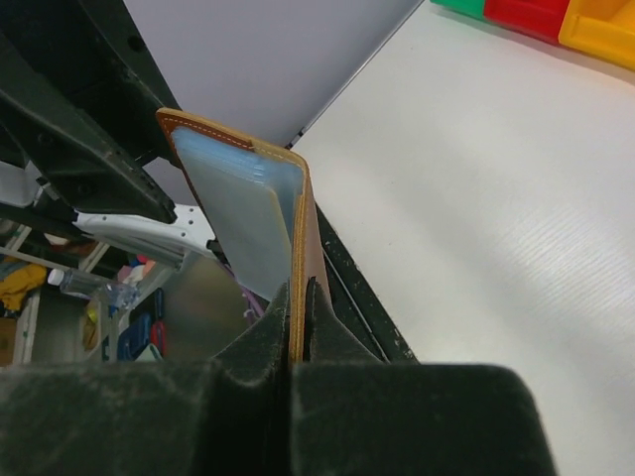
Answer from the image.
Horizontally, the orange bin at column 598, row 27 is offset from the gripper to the right.
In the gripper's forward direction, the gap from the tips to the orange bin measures 32.4 centimetres.
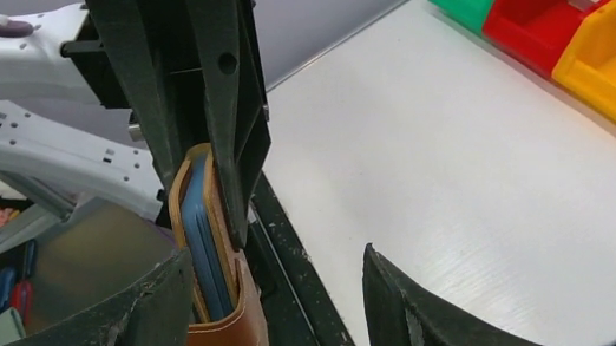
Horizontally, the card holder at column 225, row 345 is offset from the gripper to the left.
